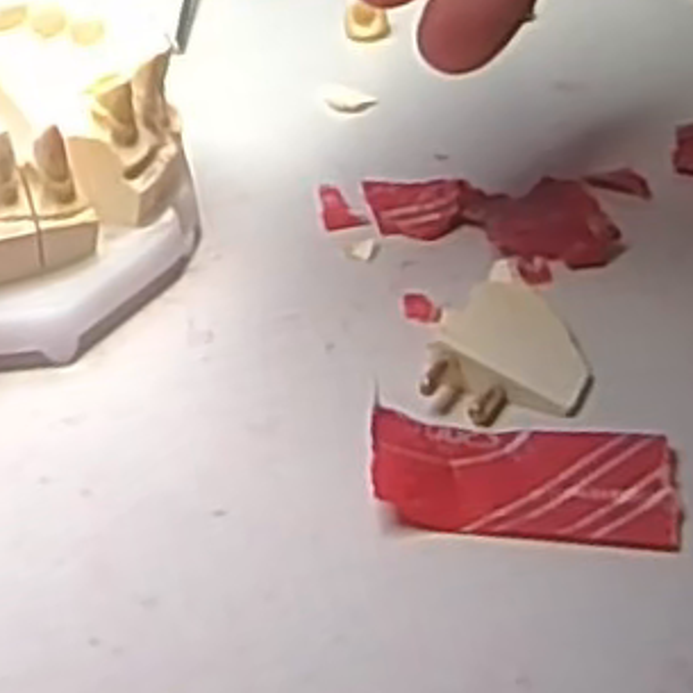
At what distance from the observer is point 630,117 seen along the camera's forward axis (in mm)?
233

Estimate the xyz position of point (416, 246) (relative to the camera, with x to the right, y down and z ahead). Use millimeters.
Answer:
(10, -15, 203)

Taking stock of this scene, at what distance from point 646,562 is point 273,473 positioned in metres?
0.044

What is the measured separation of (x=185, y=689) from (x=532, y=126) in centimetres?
12.6

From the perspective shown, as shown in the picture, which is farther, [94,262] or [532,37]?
[532,37]

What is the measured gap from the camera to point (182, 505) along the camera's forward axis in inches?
6.33

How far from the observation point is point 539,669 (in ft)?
0.452

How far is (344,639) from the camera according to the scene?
14.3cm

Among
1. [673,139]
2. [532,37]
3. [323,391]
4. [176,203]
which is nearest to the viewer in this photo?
[323,391]

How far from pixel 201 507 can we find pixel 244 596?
1.5cm

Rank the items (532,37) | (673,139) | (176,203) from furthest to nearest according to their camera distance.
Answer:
(532,37) > (673,139) > (176,203)

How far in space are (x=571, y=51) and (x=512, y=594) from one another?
141 mm

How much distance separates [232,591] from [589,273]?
0.074m

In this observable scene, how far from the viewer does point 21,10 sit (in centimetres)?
20.7

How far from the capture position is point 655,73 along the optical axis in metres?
0.247

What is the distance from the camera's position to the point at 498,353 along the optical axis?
173mm

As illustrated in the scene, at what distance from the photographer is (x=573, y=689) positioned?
0.135 metres

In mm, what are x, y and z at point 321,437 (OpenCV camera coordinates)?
(-3, 11, 170)

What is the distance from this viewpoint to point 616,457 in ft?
0.525

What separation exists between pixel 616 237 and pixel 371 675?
0.085 metres

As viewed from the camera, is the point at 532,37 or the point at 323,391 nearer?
the point at 323,391

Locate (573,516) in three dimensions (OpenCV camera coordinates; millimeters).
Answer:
(25, 18, 154)
